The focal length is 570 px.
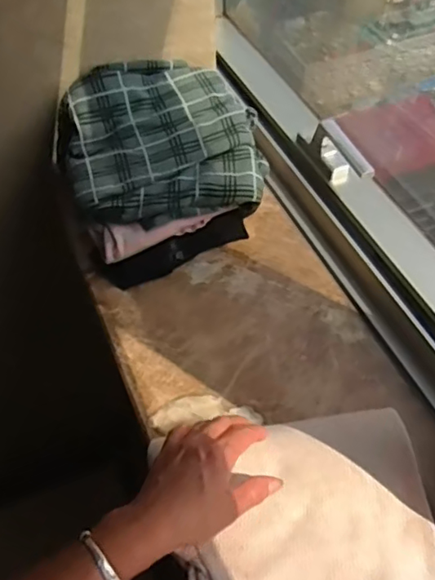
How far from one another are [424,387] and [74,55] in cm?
59.6

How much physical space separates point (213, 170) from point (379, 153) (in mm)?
229

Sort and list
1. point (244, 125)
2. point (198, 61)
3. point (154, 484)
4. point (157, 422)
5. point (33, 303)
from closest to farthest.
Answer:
point (154, 484)
point (157, 422)
point (244, 125)
point (198, 61)
point (33, 303)

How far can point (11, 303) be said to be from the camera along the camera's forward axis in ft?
5.20

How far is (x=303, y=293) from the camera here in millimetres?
702

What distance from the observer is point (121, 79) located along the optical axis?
2.522ft

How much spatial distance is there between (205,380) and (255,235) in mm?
223

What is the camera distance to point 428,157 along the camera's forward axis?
75.7cm

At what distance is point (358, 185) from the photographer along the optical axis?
745 mm

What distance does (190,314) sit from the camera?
2.254 ft

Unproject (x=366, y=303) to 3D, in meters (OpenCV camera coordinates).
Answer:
(0.179, 0.017, 0.687)

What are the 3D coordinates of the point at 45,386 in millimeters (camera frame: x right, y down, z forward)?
(-556, 312, 1825)

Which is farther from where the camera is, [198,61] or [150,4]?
[198,61]

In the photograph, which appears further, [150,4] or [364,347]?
[150,4]

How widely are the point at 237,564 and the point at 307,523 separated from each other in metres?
0.07

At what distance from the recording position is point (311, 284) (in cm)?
70.9

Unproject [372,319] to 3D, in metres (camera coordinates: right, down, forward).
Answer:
(0.183, 0.035, 0.675)

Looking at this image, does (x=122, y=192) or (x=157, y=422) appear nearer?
(x=157, y=422)

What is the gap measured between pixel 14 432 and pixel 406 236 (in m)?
1.57

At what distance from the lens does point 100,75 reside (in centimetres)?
76.2

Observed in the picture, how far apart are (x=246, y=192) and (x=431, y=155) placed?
26.0 centimetres

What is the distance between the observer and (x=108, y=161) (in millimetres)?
727

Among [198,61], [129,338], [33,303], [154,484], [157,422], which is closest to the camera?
[154,484]
